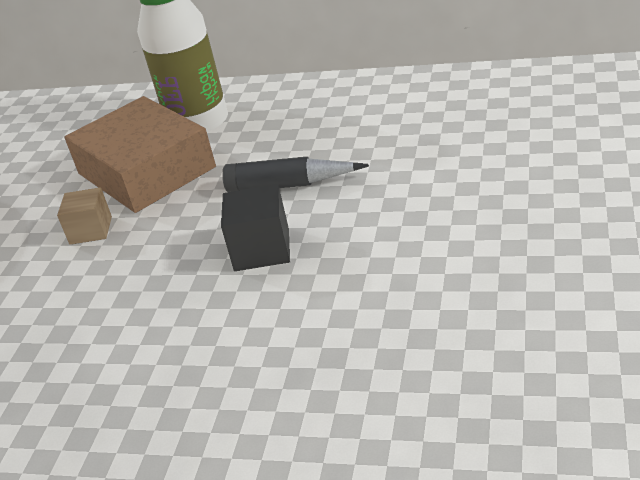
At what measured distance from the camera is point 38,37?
100.4cm

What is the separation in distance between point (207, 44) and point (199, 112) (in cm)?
4.7

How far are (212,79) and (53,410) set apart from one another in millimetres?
272

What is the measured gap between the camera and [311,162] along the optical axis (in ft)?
1.83

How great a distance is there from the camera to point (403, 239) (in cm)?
50.9

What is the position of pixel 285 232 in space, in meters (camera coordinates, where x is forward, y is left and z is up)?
(0.510, 0.019, 0.004)

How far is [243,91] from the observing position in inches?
26.87

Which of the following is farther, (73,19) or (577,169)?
(73,19)

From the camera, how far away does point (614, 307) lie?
0.44 metres

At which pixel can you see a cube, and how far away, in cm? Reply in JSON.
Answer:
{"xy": [255, 227], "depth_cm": 49.4}

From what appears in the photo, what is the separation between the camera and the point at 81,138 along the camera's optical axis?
60.0cm

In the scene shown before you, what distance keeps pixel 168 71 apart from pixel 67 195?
0.372 feet

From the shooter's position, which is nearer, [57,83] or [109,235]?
[109,235]

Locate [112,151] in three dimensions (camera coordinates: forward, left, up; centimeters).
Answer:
(57.9, 13.1, 5.6)

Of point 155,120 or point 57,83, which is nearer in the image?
point 155,120

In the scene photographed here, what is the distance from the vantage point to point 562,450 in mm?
379

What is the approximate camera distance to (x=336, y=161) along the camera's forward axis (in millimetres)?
559

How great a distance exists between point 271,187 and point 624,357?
0.21m
